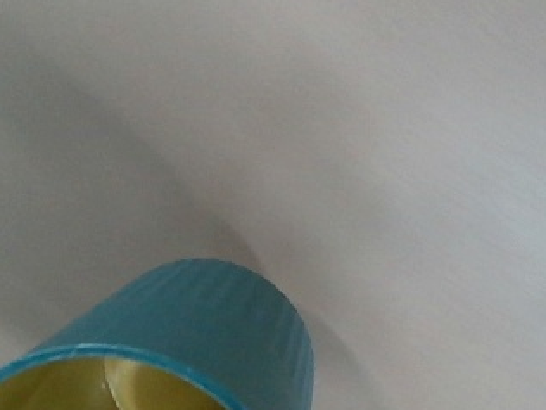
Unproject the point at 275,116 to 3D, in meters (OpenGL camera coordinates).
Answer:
(0.001, 0.033, -0.254)

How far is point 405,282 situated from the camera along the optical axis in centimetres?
25.5

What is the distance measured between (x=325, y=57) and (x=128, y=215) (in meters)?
0.10

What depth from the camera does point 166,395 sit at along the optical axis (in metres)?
0.22

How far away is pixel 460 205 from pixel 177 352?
0.488 ft

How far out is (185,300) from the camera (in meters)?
0.17

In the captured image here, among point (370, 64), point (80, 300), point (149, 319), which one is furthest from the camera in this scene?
point (80, 300)

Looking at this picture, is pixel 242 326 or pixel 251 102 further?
pixel 251 102

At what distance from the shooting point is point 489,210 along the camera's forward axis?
248 millimetres

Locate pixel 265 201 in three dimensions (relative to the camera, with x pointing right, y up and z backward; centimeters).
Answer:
(-0.3, 0.1, -25.8)

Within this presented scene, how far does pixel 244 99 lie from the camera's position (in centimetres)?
25.5

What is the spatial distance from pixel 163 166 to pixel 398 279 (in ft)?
0.33

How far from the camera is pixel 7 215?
0.890ft

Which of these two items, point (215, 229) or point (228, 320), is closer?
point (228, 320)

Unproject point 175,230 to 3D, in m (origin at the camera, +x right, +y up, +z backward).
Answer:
(-0.037, -0.010, -0.264)

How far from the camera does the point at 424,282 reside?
0.25 m

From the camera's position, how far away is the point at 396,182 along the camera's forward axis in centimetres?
25.1

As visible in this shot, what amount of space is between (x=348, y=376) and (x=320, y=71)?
11.8 centimetres

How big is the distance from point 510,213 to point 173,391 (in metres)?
0.14

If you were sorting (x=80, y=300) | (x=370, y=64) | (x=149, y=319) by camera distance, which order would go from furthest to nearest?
(x=80, y=300) → (x=370, y=64) → (x=149, y=319)

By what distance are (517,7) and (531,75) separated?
0.03 m

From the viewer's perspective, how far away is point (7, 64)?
0.26 metres

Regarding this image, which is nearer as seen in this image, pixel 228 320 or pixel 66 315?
pixel 228 320
